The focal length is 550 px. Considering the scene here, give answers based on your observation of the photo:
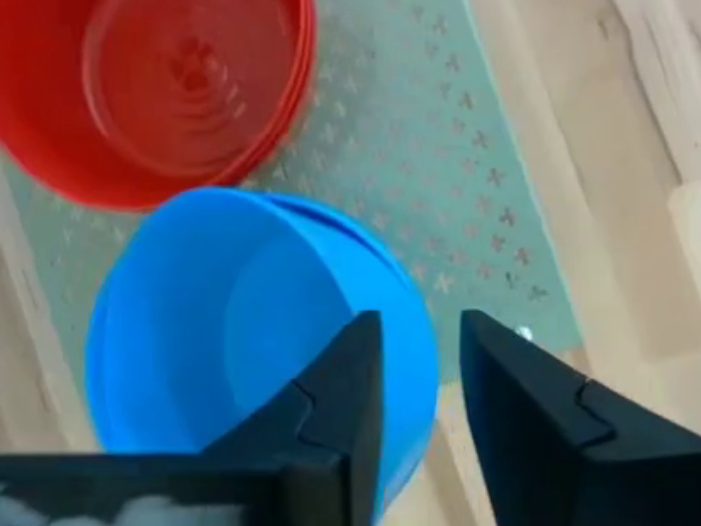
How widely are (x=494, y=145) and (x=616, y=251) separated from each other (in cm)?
16.6

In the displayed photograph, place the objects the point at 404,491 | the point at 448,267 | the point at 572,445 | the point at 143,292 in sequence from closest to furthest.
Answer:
the point at 572,445 < the point at 143,292 < the point at 448,267 < the point at 404,491

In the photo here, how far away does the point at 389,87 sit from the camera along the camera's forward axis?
221 millimetres

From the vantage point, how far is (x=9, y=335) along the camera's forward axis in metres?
0.419

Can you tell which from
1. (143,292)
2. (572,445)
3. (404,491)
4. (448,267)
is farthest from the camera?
(404,491)

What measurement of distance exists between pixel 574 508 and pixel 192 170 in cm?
19.5

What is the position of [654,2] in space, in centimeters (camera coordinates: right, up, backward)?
(18.4, 15.8, -31.9)

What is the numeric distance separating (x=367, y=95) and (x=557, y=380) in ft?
0.564

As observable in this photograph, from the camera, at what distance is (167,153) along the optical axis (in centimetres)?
22.8

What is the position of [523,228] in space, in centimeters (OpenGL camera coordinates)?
(6.8, 1.4, -21.3)

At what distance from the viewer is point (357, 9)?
22.1cm

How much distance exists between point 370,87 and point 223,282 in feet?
0.318

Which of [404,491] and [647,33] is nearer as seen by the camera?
[647,33]

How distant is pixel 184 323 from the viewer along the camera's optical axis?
213mm

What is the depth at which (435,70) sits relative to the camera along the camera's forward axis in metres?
0.216

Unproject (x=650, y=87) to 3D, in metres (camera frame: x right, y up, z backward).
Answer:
(0.183, 0.107, -0.323)

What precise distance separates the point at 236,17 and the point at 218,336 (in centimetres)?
12.6

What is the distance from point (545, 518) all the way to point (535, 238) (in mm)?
158

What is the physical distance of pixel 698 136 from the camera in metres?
0.319

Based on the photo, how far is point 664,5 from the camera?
0.318 meters

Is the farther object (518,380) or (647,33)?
(647,33)

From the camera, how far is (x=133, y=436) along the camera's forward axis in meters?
0.199
